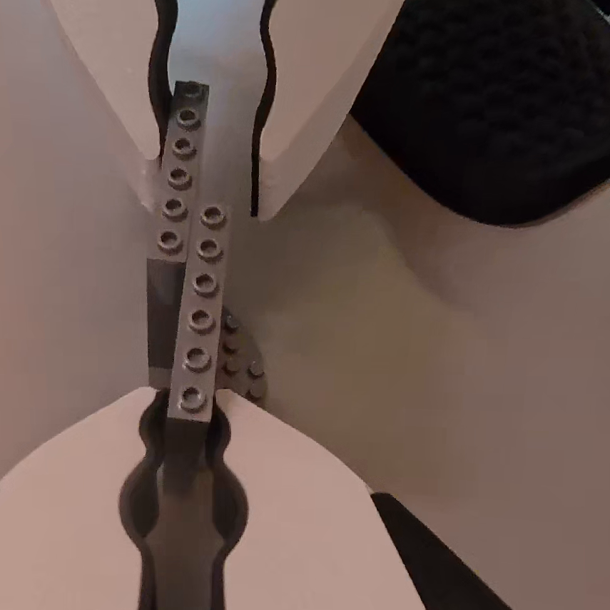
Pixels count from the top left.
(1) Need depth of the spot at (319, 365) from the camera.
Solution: 20.1 cm, roughly.
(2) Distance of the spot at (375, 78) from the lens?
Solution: Close to 28.0 cm.
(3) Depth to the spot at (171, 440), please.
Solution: I'd estimate 11.2 cm.
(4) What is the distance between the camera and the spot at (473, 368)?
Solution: Around 22.8 cm.
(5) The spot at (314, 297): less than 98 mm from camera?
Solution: No
